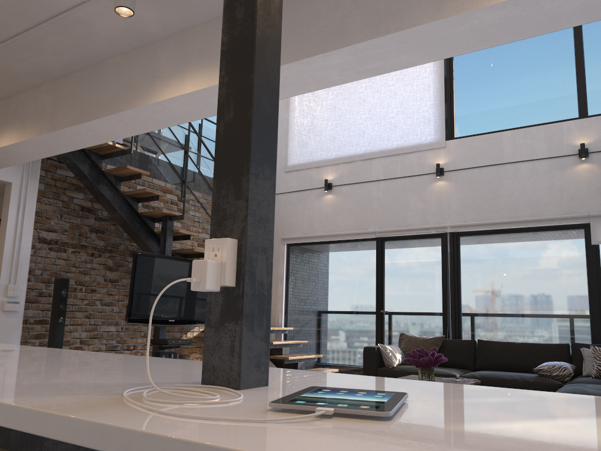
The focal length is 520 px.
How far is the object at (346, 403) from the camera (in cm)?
86.4
